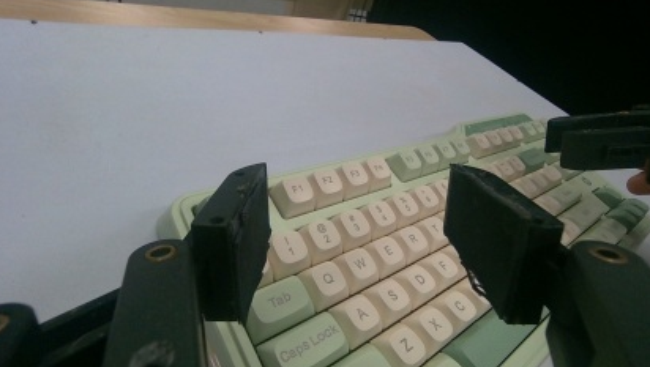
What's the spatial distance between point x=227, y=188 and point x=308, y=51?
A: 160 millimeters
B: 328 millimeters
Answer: B: 328 millimeters
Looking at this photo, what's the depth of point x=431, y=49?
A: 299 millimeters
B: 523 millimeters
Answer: B: 523 millimeters
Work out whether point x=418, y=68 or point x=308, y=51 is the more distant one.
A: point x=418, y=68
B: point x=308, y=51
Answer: A: point x=418, y=68
